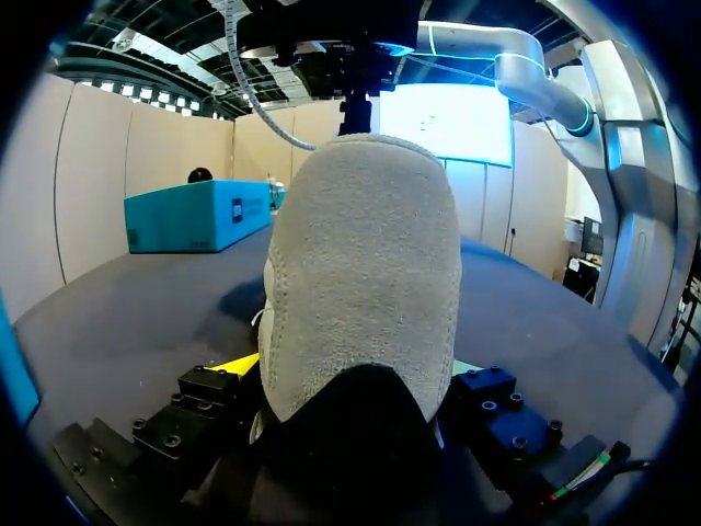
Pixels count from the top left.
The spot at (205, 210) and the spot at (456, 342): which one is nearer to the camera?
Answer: spot at (456, 342)
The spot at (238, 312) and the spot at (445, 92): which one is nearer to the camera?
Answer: spot at (238, 312)
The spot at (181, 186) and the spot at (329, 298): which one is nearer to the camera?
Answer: spot at (329, 298)
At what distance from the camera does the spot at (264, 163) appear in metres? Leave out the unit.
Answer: 2.310
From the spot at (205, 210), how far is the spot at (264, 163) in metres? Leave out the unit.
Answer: 2.318
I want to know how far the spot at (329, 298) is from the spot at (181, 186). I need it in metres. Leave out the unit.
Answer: 0.449
